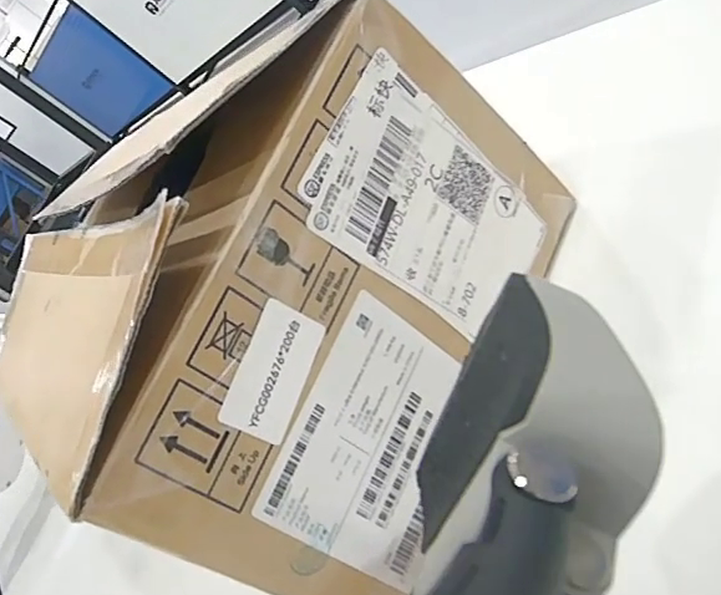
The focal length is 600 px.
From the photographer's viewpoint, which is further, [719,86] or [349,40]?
[719,86]

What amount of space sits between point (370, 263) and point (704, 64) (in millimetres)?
201

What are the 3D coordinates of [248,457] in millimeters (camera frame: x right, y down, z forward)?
(-43, 63, 226)

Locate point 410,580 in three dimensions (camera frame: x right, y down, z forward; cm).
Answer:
(1.9, 12.6, 28.1)

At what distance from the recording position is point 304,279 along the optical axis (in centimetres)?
23.6

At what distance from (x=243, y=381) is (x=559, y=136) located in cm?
24.7

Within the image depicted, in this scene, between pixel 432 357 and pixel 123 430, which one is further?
pixel 432 357

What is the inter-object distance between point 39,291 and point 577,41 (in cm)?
37.0

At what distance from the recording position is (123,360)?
0.625 ft

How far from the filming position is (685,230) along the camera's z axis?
0.948 feet

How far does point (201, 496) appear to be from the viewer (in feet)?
0.703

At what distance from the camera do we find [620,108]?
345 mm

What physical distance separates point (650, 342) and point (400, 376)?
10.2 cm

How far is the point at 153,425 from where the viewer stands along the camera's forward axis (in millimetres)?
201

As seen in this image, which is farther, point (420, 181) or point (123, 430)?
point (420, 181)

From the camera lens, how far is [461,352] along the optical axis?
292mm

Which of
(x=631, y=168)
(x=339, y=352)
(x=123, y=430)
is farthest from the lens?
(x=631, y=168)

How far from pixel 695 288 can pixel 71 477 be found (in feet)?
0.829

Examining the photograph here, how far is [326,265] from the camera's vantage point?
0.243 m

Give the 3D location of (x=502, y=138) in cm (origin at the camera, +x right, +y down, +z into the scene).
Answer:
(6.5, -7.2, 30.1)

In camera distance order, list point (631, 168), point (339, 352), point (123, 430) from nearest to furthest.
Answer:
point (123, 430)
point (339, 352)
point (631, 168)

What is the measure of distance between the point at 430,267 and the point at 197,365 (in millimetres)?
116

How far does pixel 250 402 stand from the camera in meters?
0.225
